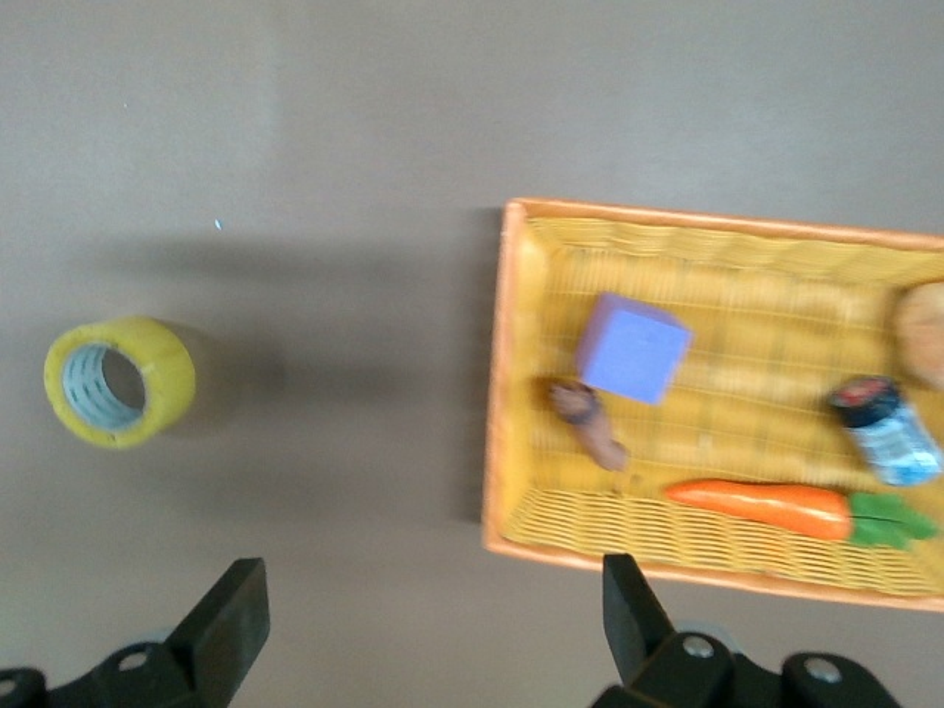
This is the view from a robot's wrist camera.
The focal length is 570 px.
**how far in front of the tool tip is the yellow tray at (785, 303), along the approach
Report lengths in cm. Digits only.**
29.8

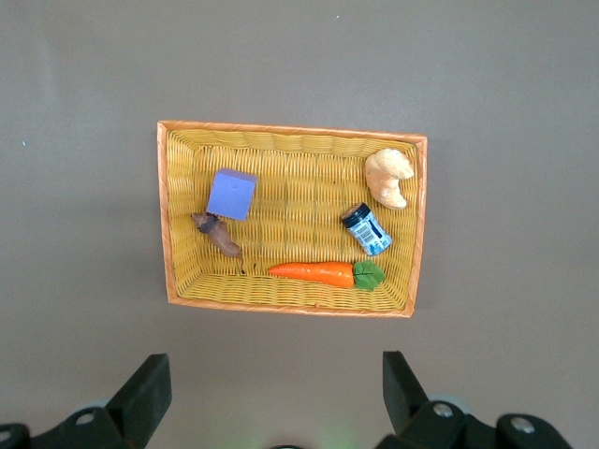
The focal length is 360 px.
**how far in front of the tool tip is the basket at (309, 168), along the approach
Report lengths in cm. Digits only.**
43.7

